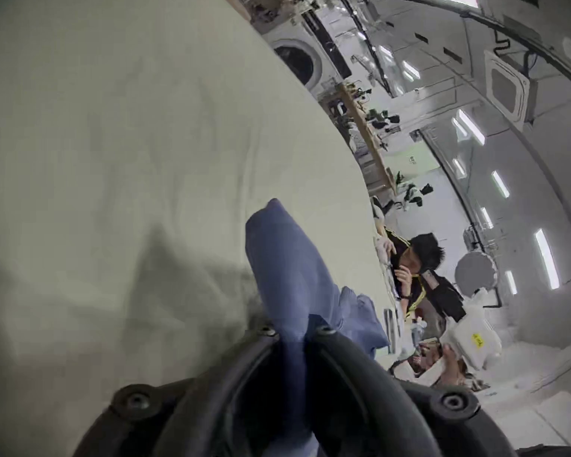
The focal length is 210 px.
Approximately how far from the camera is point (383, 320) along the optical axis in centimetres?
61.2

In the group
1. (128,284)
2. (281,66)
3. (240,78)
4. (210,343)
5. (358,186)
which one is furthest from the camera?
(358,186)

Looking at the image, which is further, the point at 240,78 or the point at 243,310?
the point at 240,78

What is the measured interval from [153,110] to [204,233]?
0.134 metres

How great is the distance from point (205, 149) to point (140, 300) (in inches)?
6.58

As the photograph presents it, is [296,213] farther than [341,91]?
No

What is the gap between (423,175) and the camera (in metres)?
4.526

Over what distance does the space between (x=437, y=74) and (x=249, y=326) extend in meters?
8.622

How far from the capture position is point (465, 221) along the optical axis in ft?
17.177

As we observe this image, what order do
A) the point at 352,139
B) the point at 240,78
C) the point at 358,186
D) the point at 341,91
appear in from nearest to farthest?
the point at 240,78, the point at 358,186, the point at 341,91, the point at 352,139

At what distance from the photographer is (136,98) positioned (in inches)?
5.70

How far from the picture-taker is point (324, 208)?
473 millimetres

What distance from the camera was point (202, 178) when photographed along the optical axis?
0.665 ft

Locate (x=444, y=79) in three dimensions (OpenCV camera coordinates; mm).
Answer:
(5193, -4888, 4486)

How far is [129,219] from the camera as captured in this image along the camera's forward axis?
0.130 metres

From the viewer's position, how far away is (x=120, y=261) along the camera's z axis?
0.117 meters

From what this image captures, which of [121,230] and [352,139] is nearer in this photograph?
[121,230]

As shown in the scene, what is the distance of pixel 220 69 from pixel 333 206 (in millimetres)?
405

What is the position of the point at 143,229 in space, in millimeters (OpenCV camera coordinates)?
(-107, 1, 138)

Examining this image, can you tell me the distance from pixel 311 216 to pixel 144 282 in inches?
12.41

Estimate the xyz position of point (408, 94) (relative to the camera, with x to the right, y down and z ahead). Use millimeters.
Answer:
(4001, -4391, 5275)

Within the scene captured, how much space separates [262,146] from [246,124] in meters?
0.045

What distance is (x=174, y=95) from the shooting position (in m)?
0.189
